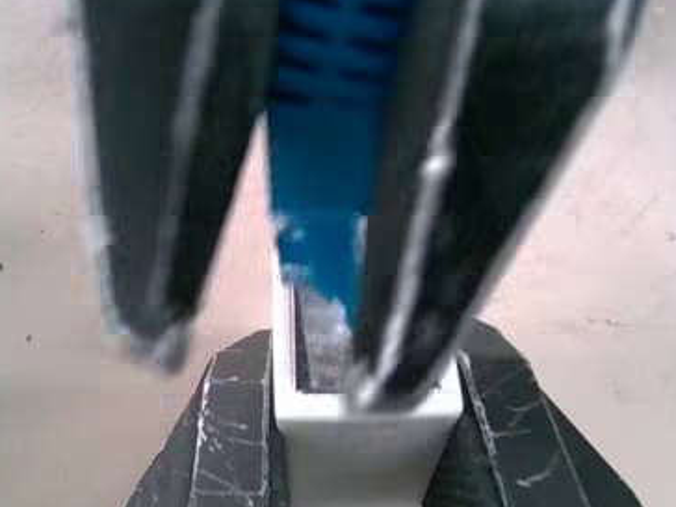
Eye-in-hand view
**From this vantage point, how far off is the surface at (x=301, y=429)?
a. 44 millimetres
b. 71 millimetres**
b. 71 millimetres

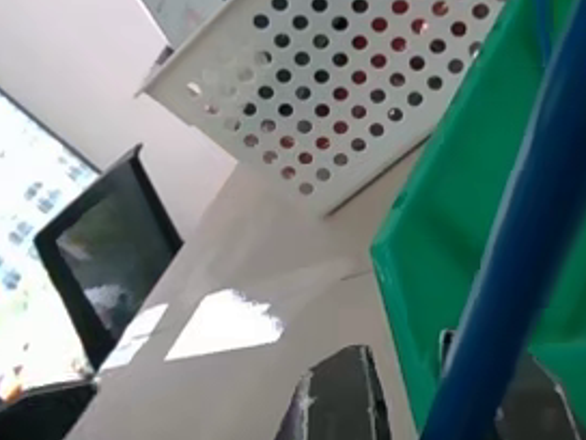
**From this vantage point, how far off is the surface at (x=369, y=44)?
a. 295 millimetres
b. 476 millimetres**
b. 476 millimetres

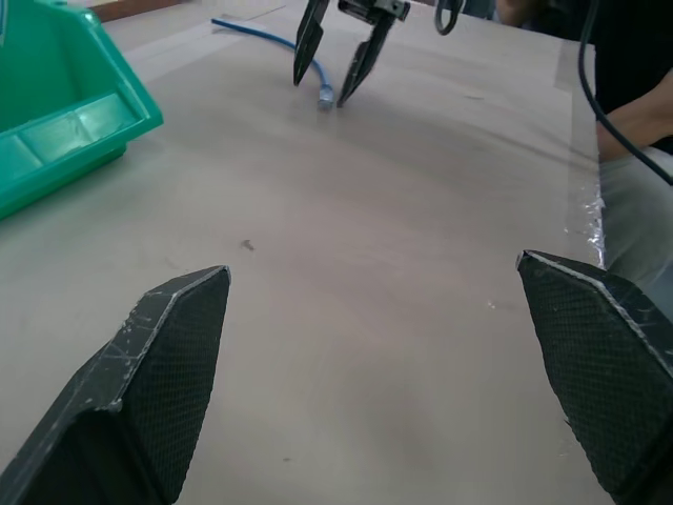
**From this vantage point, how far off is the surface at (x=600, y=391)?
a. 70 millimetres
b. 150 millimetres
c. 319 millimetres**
a. 70 millimetres

